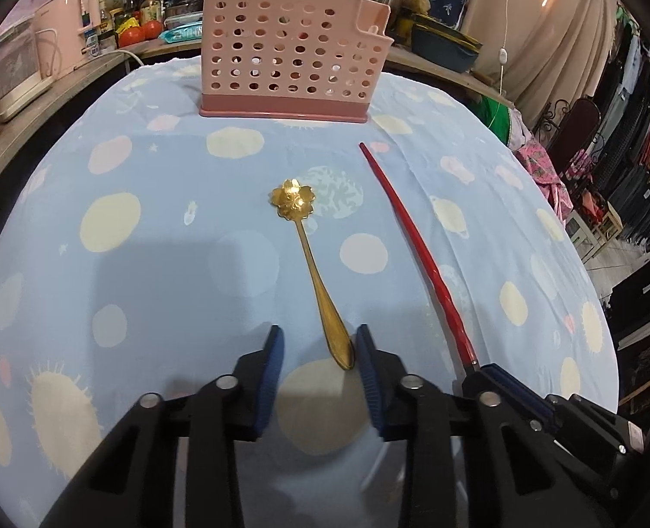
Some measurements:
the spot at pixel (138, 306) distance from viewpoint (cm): 11.5
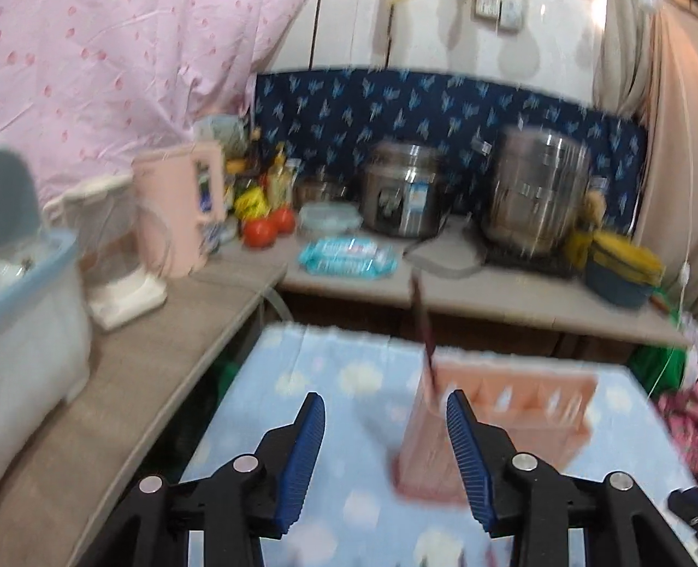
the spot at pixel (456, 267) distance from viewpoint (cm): 77.8
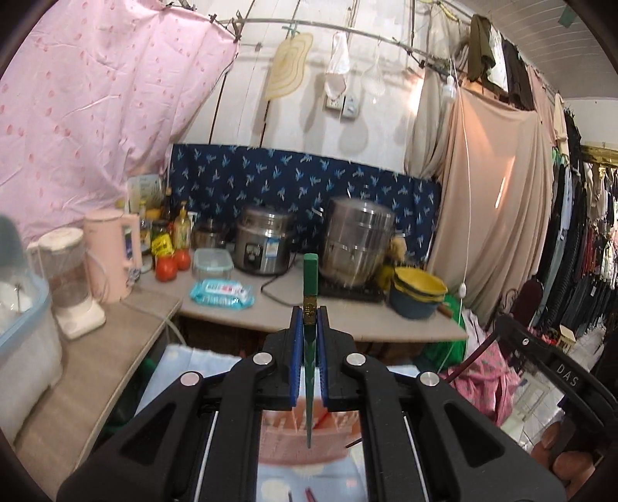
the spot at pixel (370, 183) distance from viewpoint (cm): 113.1
